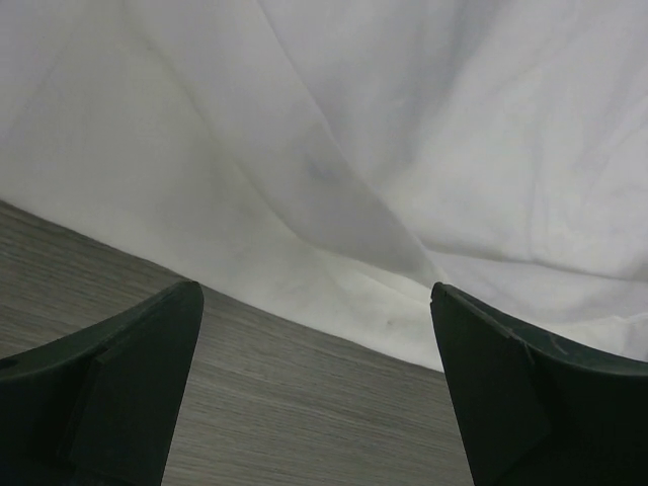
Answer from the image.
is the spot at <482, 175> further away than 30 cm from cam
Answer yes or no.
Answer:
No
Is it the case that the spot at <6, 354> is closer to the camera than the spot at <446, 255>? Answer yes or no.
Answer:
Yes
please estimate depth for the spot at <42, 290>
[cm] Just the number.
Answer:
16.3
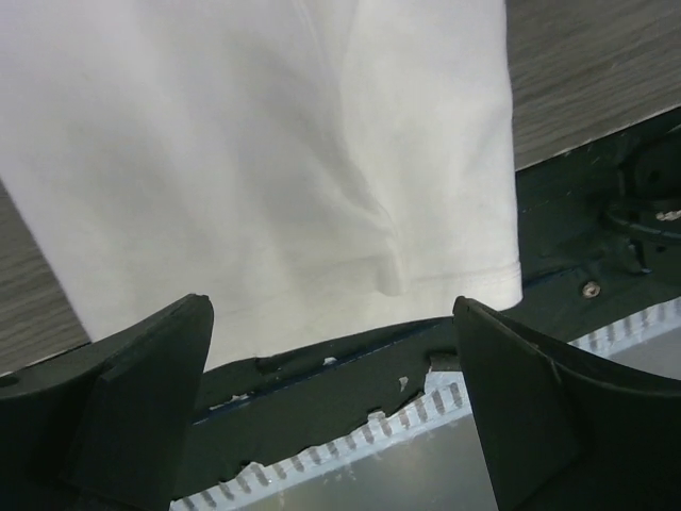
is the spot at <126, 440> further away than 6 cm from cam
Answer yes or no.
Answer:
Yes
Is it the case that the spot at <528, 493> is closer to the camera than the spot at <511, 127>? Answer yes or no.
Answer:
Yes
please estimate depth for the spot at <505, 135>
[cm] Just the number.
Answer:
19.2
